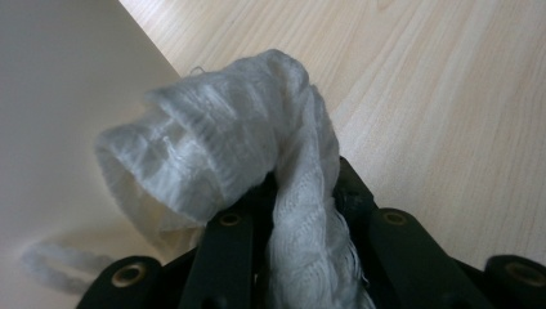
please estimate depth for the white knitted cloth at column 225, row 148
(in mm) Reply in plain English.
Answer: The estimated depth of the white knitted cloth at column 225, row 148 from the camera is 73 millimetres.
Check which of the spot at column 264, row 187 and the spot at column 497, row 134 is farther from the camera. Reply in plain English.
Answer: For the spot at column 264, row 187 versus the spot at column 497, row 134, the deeper object is the spot at column 497, row 134.
From the camera's viewpoint, is the spot at column 532, row 76 closer in than the spot at column 227, row 168?
Answer: no
From where this photo was taken, how far away is the spot at column 137, row 135 (mm)? Reply in plain English.
Answer: The spot at column 137, row 135 sits 75 millimetres from the camera.
Give me the depth of the spot at column 262, row 137. (in mm) Reply in plain English.
Answer: The spot at column 262, row 137 is at a depth of 78 millimetres.
the depth at the spot at column 303, row 272 (mm)? Reply in plain English.
Answer: Relative to the camera, the spot at column 303, row 272 sits at a depth of 63 millimetres.
